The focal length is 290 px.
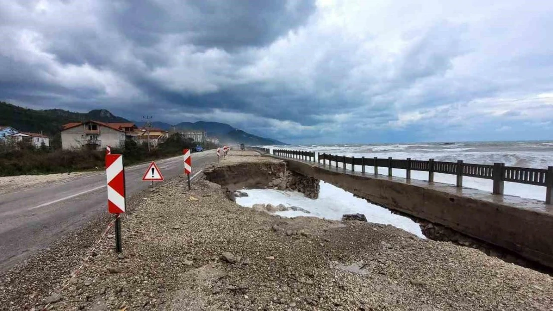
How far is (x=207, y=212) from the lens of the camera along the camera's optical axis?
6.64 meters

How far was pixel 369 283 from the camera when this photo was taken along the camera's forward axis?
334cm

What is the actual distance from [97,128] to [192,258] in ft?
210

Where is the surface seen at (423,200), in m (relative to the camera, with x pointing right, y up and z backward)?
(3.92, -1.21, -7.69)

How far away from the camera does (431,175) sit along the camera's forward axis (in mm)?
8578

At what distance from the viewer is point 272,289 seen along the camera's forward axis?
10.3 feet

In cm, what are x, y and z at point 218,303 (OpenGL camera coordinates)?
(-58, -147, -287)

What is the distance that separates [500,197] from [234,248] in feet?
19.0

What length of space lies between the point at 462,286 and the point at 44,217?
26.2ft

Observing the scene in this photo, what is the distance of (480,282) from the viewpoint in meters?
3.42

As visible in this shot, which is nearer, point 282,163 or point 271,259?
point 271,259

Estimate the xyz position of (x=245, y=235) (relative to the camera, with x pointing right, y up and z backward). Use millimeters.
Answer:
(-519, -1360, -4887)

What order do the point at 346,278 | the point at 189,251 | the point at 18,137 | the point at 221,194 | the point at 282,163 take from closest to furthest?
the point at 346,278 < the point at 189,251 < the point at 221,194 < the point at 282,163 < the point at 18,137

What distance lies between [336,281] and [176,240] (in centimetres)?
264

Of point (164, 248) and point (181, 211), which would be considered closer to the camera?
point (164, 248)

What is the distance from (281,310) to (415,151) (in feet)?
146

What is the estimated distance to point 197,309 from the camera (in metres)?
2.76

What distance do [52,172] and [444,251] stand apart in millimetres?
24444

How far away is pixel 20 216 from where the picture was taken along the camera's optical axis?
6.70 meters

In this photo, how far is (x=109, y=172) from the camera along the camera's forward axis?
165 inches

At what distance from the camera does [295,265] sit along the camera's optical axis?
3.73 metres

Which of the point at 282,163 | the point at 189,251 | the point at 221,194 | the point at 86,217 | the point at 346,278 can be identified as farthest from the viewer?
the point at 282,163
